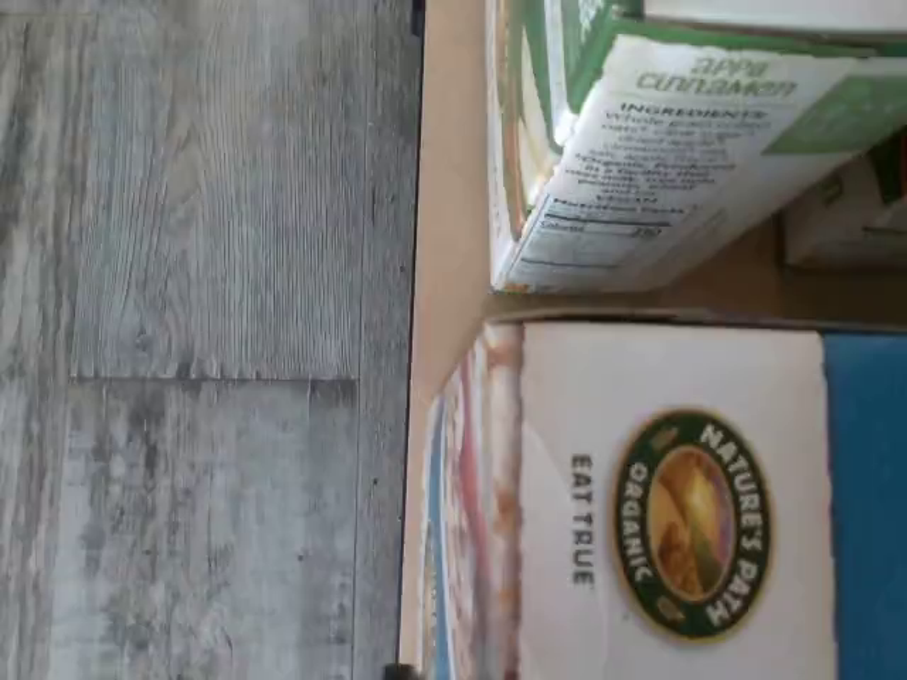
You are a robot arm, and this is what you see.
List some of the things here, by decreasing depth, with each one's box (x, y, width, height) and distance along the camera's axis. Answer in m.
1. green and white box: [784, 132, 123, 137]; 0.267 m
2. green and white box: [488, 0, 419, 292]; 0.165 m
3. white and blue box: [418, 319, 489, 361]; 0.113 m

